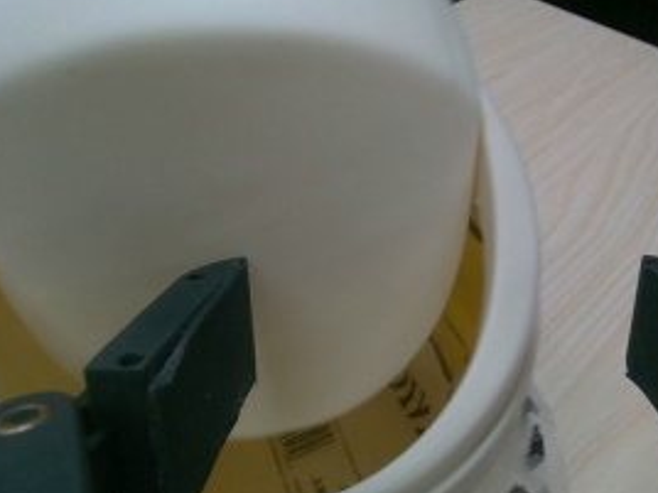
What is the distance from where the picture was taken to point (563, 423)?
0.767 feet

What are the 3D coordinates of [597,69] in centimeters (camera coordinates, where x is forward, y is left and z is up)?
(43.2, -22.9, 15.1)

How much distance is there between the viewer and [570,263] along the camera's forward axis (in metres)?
0.295

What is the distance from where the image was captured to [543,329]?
0.879ft

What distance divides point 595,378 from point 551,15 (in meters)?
0.397

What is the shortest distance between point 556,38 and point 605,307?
307 millimetres

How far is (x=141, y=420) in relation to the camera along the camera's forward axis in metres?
0.065

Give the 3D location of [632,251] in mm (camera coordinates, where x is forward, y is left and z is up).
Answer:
(299, -181, -3)

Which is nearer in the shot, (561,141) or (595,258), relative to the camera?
(595,258)

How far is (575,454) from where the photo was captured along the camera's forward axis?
0.224 meters

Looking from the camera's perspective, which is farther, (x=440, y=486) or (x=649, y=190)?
(x=649, y=190)

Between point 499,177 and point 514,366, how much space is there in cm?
3.7

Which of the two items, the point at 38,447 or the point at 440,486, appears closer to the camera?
the point at 38,447

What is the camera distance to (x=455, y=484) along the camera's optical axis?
0.093 metres

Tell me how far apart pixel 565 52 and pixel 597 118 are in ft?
0.331

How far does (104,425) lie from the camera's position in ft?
0.217

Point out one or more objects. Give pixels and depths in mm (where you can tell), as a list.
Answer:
- lid (202, 158)
- cup (514, 280): 100 mm

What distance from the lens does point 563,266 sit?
295 millimetres
